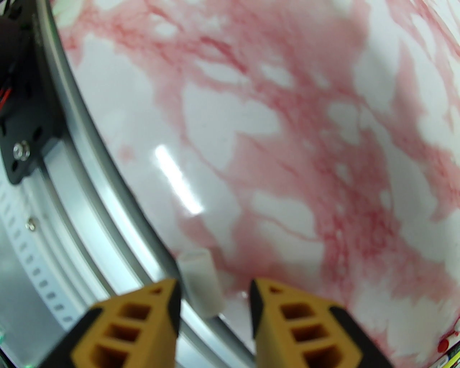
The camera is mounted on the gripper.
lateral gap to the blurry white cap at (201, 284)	0.8 cm to the left.
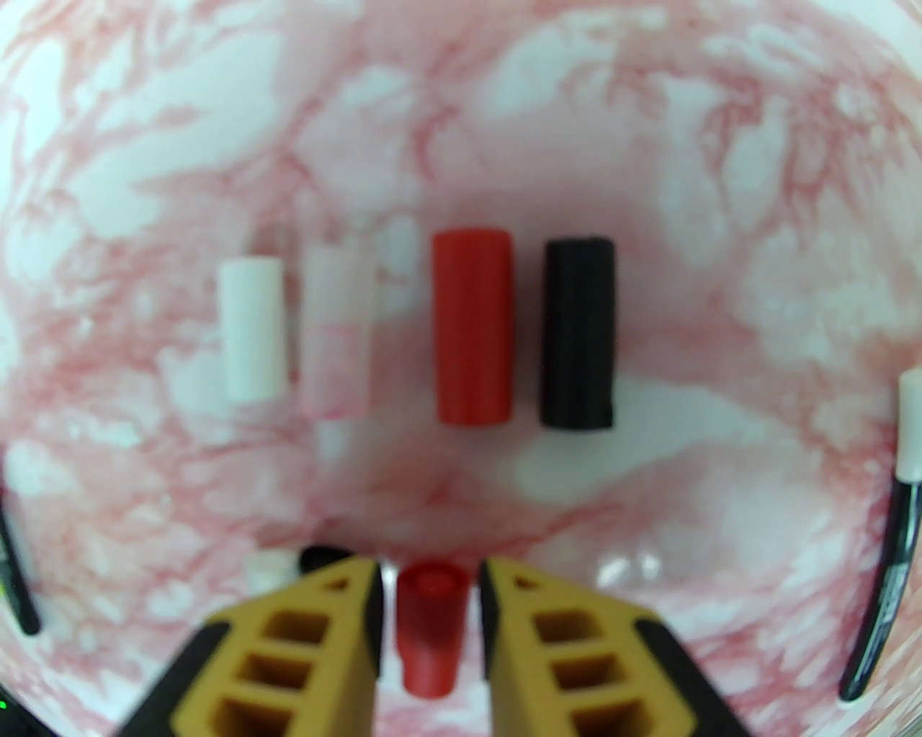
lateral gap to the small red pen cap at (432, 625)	0.2 cm to the left.
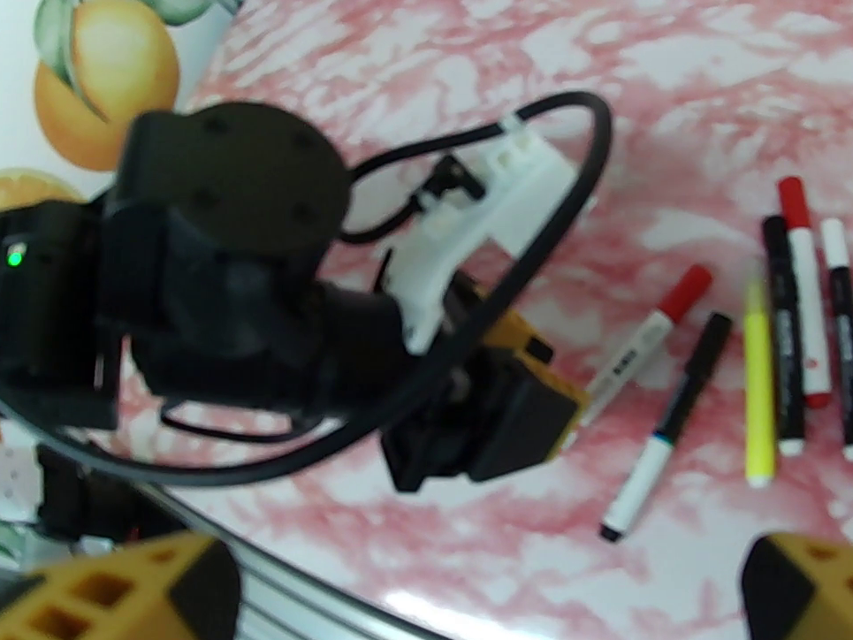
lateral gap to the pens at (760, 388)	14.6 cm to the right.
